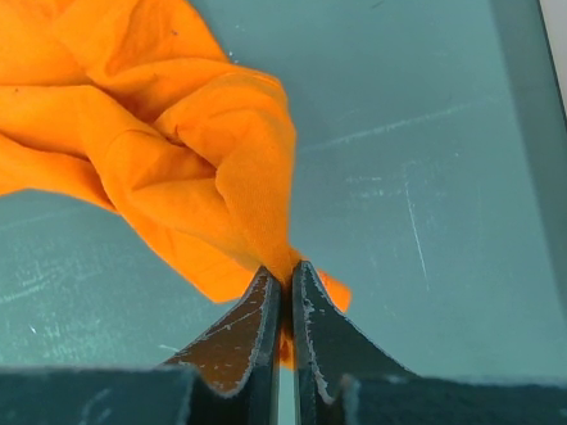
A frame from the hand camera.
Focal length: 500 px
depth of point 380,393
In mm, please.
34 millimetres.
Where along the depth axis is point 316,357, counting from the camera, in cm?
I'd estimate 8.1 centimetres.
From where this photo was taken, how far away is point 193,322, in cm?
The depth is 28.9 centimetres.
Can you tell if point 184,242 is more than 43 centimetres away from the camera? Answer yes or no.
no
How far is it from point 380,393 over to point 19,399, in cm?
Around 2.4 centimetres.
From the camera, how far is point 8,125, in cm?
About 25.9 centimetres from the camera.
